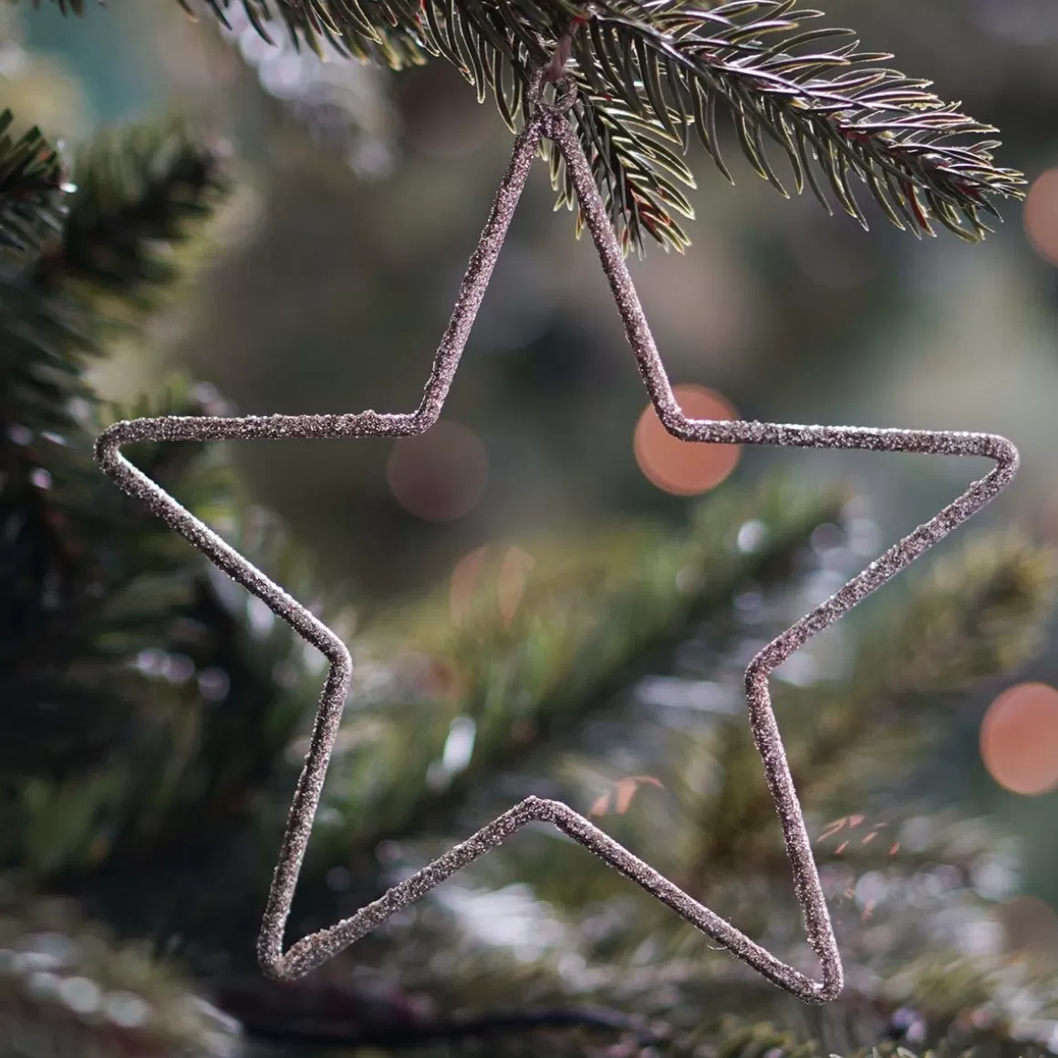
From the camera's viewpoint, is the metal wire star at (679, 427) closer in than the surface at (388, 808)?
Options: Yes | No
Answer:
Yes
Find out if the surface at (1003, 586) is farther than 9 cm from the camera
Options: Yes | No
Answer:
Yes
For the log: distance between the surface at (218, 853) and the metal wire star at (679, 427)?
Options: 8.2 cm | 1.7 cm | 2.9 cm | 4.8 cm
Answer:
8.2 cm
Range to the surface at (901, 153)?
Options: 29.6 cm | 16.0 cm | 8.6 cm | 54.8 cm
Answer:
16.0 cm
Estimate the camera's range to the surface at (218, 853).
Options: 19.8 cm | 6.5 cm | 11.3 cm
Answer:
19.8 cm
